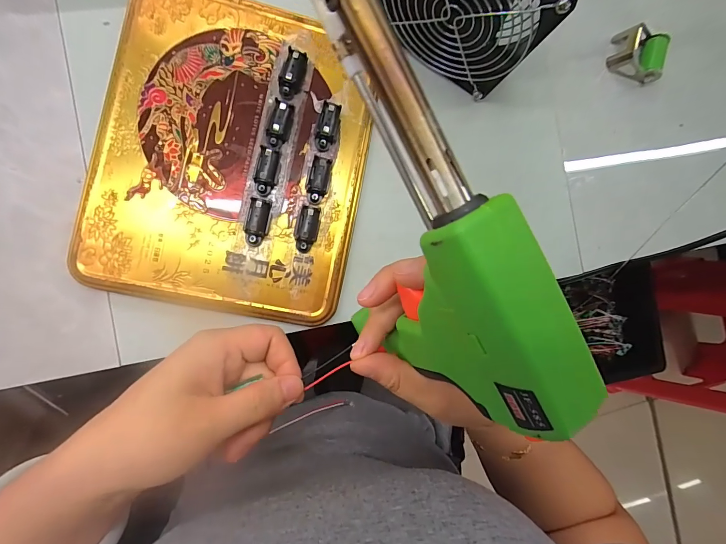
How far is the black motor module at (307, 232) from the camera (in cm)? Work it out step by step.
Edges: (312, 206), (301, 253)
Actual size ≈ 3.7 cm
Size in the image = √((312 − 301)² + (253 − 206)²) = 48 px
Focal length ≈ 370 px
Depth = focal length × actual size ÷ size in the image = 370 × 3.7 ÷ 48 = 28.5 cm
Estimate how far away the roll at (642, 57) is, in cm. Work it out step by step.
Edges: (610, 41), (665, 62)
Actual size ≈ 5.6 cm
Size in the image = √((665 − 610)² + (62 − 41)²) = 59 px
Depth = focal length × actual size ÷ size in the image = 370 × 5.6 ÷ 59 = 35.1 cm
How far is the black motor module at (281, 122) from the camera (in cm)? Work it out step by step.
Edges: (284, 101), (273, 147)
Actual size ≈ 3.6 cm
Size in the image = √((284 − 273)² + (147 − 101)²) = 47 px
Depth = focal length × actual size ÷ size in the image = 370 × 3.6 ÷ 47 = 28.3 cm
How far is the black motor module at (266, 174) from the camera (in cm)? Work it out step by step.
Edges: (271, 148), (261, 195)
Actual size ≈ 3.6 cm
Size in the image = √((271 − 261)² + (195 − 148)²) = 48 px
Depth = focal length × actual size ÷ size in the image = 370 × 3.6 ÷ 48 = 27.8 cm
